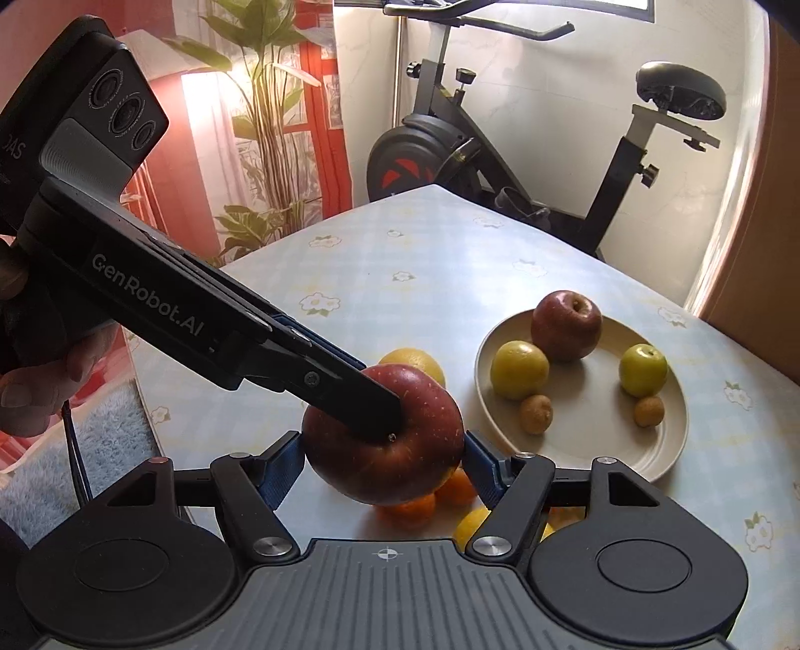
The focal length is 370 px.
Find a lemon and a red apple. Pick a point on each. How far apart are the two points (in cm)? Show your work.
Lemon: pixel (520, 366), depth ≈ 27.0 cm
Red apple: pixel (401, 470), depth ≈ 12.0 cm
Gap across the image ≈ 10.0 cm
Depth gap = 27.0 − 12.0 = 15.0 cm
Straight-line distance = √(gap across the image² + depth gap²) = √(10.0² + 15.0²) = 18.0 cm
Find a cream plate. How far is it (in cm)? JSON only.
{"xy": [593, 414], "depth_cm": 27.7}
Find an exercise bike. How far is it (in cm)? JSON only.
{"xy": [437, 145], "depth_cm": 94.9}
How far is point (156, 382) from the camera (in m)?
0.33
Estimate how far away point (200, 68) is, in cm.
51.0
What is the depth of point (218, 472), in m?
0.08
